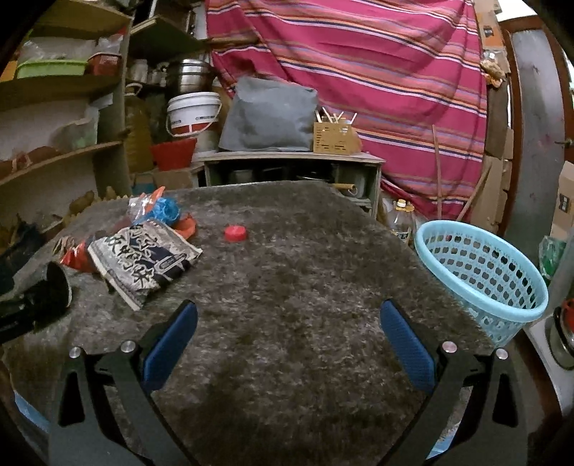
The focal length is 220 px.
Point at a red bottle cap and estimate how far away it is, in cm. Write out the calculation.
Pixel: (236, 233)
Edges: (224, 233), (246, 233)
Apparent size = 246 - 224 = 22 px
Real size ~ 3.1 cm
Distance from the camera = focal length * real size / apparent size = 220 * 3.1 / 22 = 31.0 cm
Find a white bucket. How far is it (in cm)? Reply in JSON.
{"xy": [192, 114], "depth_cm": 91.1}
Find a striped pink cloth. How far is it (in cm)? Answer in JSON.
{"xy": [399, 63], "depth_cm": 88.8}
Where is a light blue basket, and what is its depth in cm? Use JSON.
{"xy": [475, 282], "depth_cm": 31.6}
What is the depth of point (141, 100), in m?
0.79
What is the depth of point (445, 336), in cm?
13.0
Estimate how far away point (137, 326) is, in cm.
14.8
